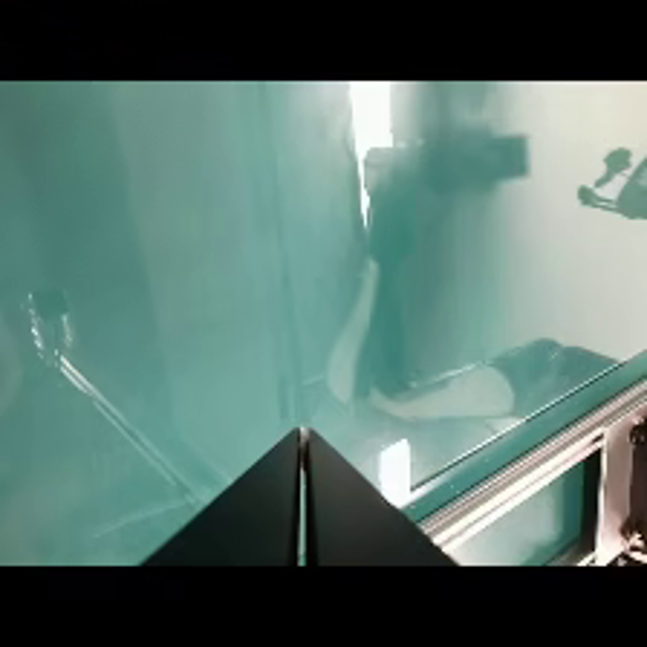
Question: Is the spot at pixel column 440, row 345 located more distant from the camera compared to the spot at pixel column 631, row 385? Yes or no?
Answer: no

Question: Is the spot at pixel column 619, row 278 located more distant from the camera compared to the spot at pixel column 50, row 298? Yes or no?
Answer: yes

Question: Is the spot at pixel column 446, row 330 located more distant from the camera compared to the spot at pixel column 180, row 518? Yes or no?
Answer: yes

Question: What's the camera's distance to the spot at pixel column 353, row 134?
Answer: 34.0 cm

